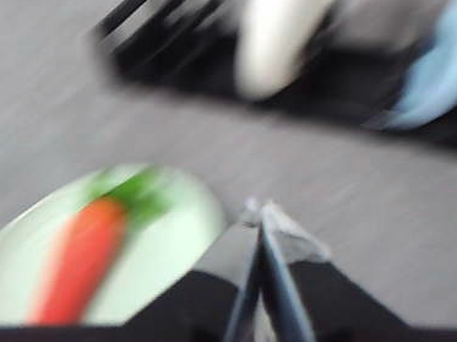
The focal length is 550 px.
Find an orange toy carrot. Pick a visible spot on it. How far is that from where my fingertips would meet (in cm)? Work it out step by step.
Where the fingertips would meet: at (261, 218), depth: about 13.4 cm
Orange toy carrot: at (93, 239), depth: about 43.4 cm
Forward = object depth - fingertip depth = 43.4 - 13.4 = 30.0 cm
Right of the fingertips: about -13.2 cm
Down from the fingertips: about 7.4 cm
Total distance = sqrt(forward^2 + right^2 + down^2) = sqrt(30.0^2 + (-13.2)^2 + 7.4^2) = 33.6 cm
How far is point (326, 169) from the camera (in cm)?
49.3
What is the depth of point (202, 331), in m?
0.07
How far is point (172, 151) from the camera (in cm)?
54.1
